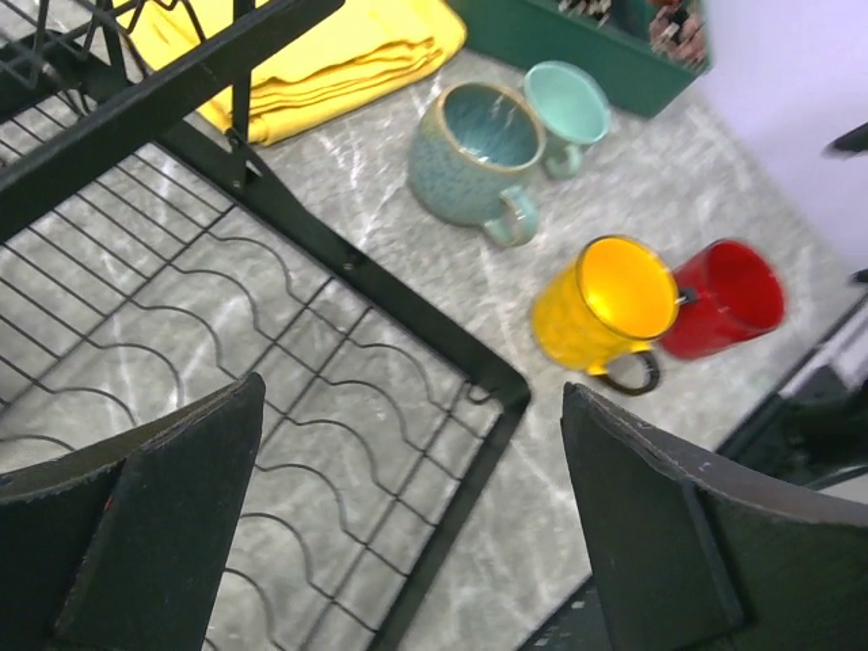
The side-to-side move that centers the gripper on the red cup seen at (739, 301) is 0.285 metres to the right.
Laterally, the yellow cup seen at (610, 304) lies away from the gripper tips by 0.160 metres to the right.
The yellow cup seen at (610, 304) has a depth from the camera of 0.466 metres.
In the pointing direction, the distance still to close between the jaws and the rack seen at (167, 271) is 0.189 metres.
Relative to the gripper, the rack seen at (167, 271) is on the left.
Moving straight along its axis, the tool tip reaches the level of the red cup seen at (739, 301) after 0.250 metres.
